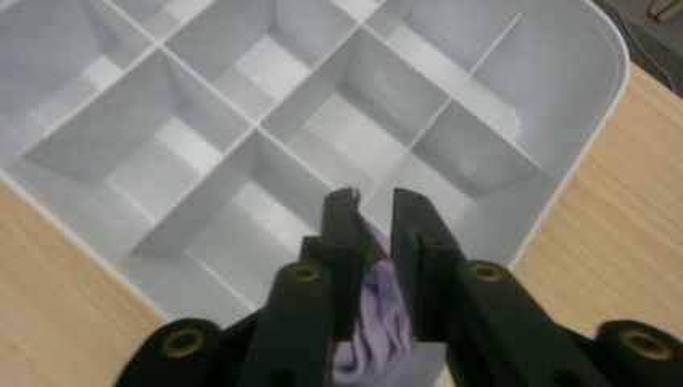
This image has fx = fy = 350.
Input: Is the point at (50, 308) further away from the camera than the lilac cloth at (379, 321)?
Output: Yes
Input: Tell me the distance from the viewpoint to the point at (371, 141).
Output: 22.2cm
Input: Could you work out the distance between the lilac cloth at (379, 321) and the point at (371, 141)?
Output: 11.6cm
